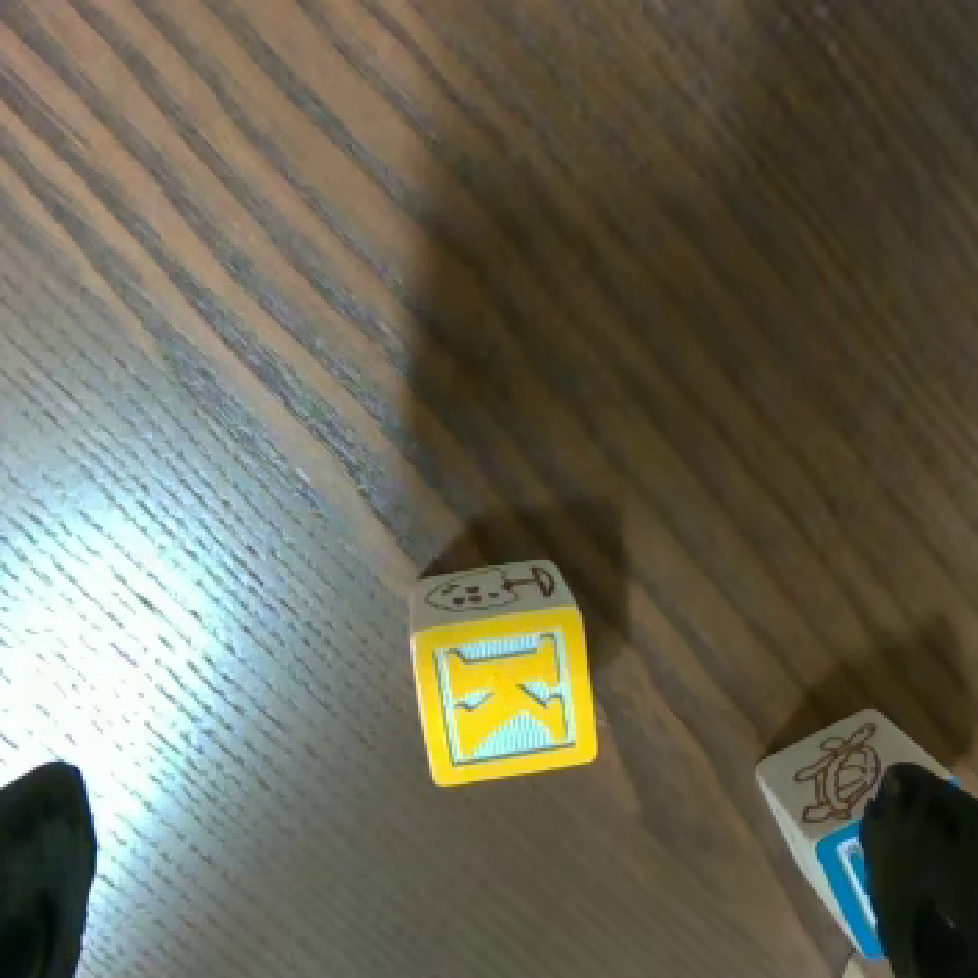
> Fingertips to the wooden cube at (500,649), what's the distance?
About 2.4 inches from the wooden cube at (500,649).
